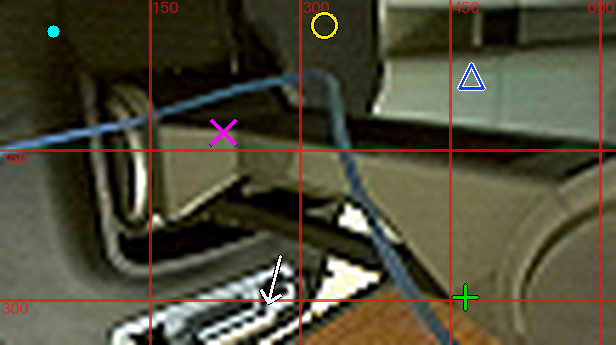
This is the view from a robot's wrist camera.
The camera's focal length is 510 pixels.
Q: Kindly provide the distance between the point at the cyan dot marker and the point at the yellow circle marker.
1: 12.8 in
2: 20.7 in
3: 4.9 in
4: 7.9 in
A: 1
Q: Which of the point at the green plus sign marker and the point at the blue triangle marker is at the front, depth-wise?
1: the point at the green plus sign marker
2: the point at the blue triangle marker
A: 1
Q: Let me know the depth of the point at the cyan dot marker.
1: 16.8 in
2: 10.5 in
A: 1
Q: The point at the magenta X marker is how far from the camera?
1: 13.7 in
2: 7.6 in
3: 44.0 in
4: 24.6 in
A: 1
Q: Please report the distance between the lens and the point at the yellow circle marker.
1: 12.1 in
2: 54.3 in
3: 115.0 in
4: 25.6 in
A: 4
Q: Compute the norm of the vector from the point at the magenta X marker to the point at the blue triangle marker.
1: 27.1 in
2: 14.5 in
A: 1
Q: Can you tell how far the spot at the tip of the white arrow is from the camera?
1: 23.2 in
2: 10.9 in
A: 1
